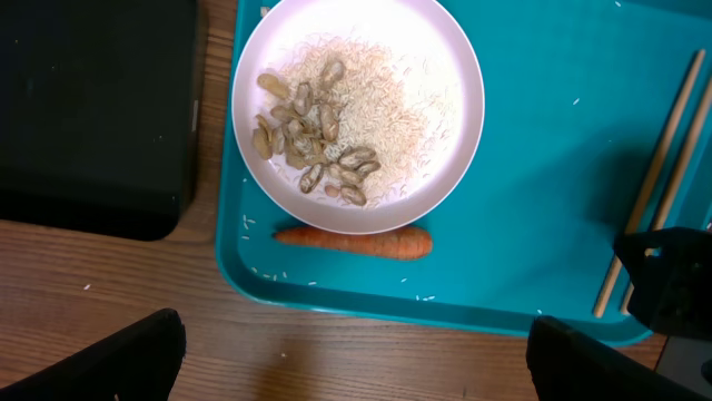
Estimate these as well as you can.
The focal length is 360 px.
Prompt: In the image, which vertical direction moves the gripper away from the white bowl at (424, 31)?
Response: down

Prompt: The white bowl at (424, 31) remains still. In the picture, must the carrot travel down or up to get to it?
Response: up

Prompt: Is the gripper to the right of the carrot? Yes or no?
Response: No

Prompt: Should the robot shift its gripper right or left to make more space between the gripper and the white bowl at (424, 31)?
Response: left

